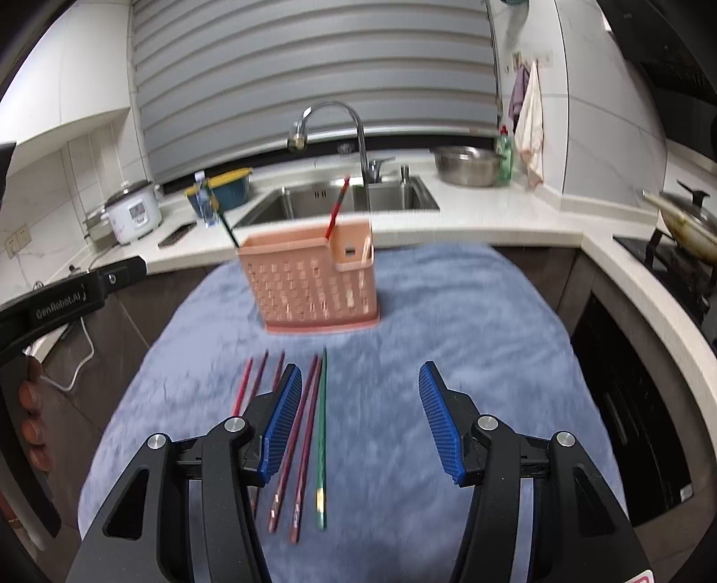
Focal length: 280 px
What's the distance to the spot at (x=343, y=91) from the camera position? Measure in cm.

around 86 centimetres

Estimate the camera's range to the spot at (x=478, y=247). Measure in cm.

around 56 centimetres

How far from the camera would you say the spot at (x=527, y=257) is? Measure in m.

around 0.60 metres

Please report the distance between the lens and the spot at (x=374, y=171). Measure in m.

around 0.93 metres

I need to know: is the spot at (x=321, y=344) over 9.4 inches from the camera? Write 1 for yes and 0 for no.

1

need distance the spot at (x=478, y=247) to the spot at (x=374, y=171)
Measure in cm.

around 55 centimetres

